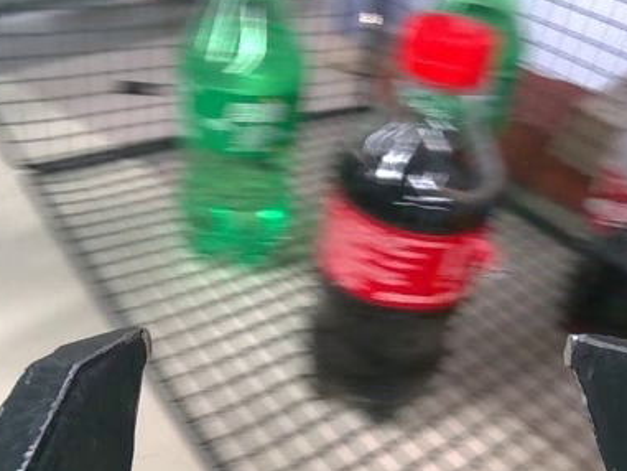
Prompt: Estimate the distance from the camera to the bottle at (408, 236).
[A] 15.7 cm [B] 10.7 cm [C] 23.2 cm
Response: [C] 23.2 cm

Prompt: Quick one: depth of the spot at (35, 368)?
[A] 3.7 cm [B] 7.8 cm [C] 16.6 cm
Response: [B] 7.8 cm

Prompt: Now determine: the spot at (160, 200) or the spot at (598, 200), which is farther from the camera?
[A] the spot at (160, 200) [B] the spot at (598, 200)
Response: [A] the spot at (160, 200)

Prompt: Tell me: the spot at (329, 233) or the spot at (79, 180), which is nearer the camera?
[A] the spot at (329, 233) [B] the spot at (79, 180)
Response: [A] the spot at (329, 233)

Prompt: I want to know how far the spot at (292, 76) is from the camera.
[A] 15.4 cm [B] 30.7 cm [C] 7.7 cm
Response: [B] 30.7 cm

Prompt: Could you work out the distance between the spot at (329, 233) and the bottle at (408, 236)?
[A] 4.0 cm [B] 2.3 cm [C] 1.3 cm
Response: [A] 4.0 cm

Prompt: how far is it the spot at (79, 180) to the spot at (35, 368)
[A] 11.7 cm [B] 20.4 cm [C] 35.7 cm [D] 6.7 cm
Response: [C] 35.7 cm

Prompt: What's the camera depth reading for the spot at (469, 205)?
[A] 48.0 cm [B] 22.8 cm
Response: [B] 22.8 cm

